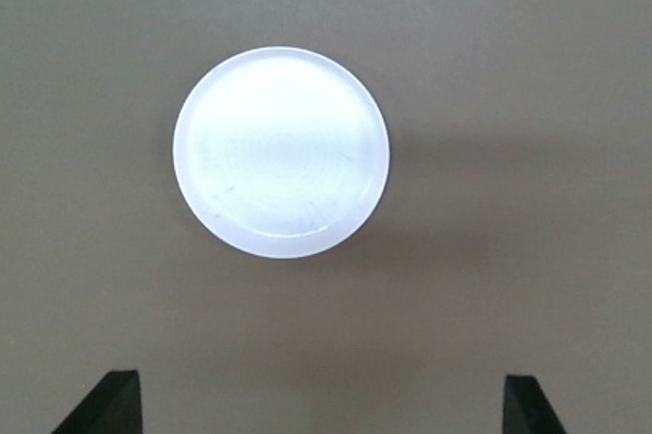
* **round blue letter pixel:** round blue letter not found
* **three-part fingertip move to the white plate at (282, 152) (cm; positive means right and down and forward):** -6.1, -2.7, 38.3
